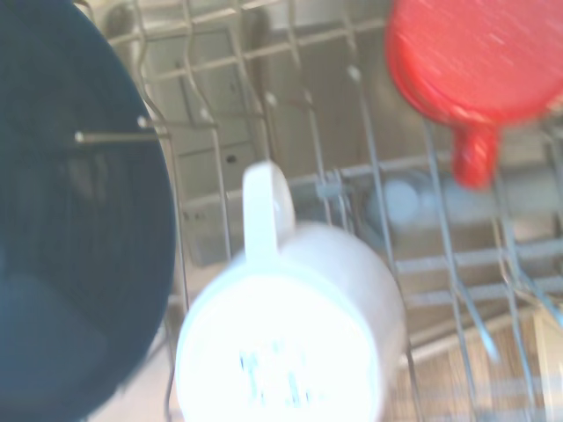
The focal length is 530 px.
Q1. distance camera the spot at pixel (128, 52)
A: 456 mm
B: 280 mm
A1. A

Q2. Work out which of the spot at pixel (391, 206) and the spot at pixel (227, 30) is closer to the camera.
A: the spot at pixel (227, 30)
B: the spot at pixel (391, 206)
A2. B

Q3. Could you work out the distance between the spot at pixel (128, 52) and the spot at pixel (288, 157)?
A: 309 mm
B: 90 mm
C: 167 mm
A3. C

Q4. Which is closer to the camera if you compare the spot at pixel (288, 157) and the spot at pixel (404, 224)?
A: the spot at pixel (404, 224)
B: the spot at pixel (288, 157)
A4. A

Q5. Is the gap between the camera and the spot at pixel (250, 357) smaller than 500 mm?
A: No
B: Yes
A5. B

Q6. the camera and the spot at pixel (237, 400) more than 300 mm apart?
A: Yes
B: No
A6. B

